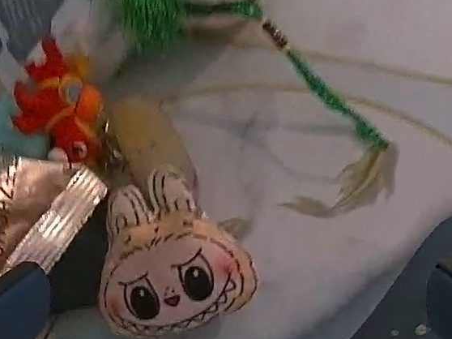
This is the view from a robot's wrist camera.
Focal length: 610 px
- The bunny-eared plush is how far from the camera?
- 19cm
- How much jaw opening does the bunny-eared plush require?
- 4cm
